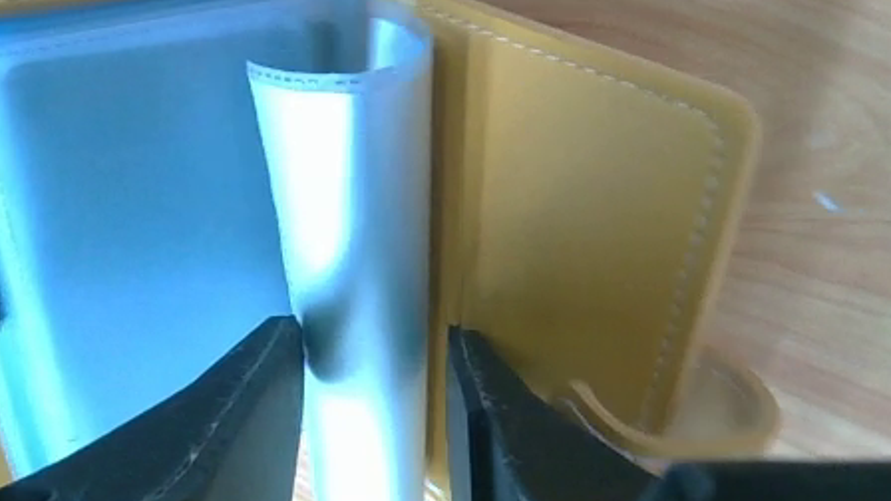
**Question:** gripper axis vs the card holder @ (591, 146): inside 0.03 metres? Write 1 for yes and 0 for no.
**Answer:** 0

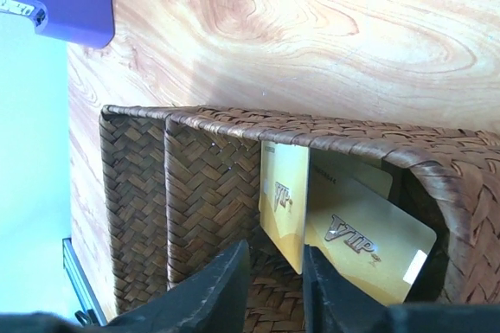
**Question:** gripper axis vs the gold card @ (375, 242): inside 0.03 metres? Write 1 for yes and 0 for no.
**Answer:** 0

